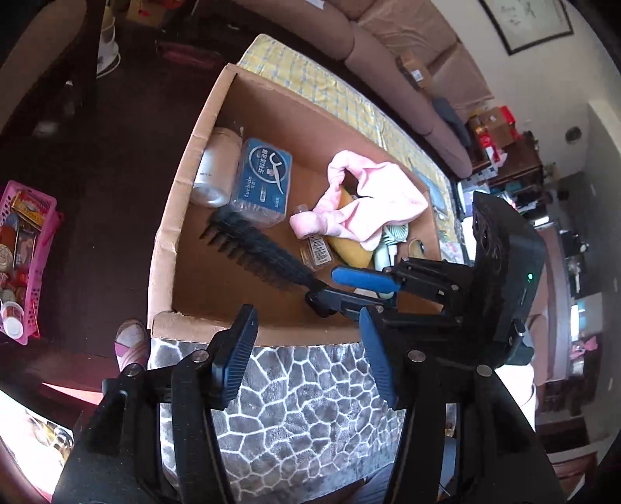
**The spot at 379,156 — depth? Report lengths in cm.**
29.3 centimeters

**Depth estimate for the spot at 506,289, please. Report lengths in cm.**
9.4 centimeters

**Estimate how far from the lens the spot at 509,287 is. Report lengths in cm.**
9.3 centimeters

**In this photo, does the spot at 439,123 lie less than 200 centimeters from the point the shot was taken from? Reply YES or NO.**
YES

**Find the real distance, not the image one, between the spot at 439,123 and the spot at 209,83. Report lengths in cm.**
123.9 centimeters

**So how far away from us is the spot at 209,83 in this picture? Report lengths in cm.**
71.1 centimeters

